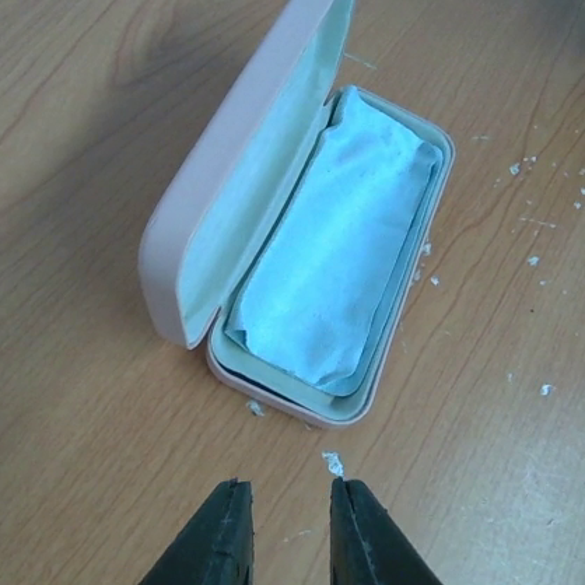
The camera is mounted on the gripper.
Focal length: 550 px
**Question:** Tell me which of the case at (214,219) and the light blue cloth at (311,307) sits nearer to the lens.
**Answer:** case

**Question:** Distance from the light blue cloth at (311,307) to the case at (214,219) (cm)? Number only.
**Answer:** 8.3

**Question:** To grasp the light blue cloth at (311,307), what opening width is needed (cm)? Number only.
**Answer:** 5.7

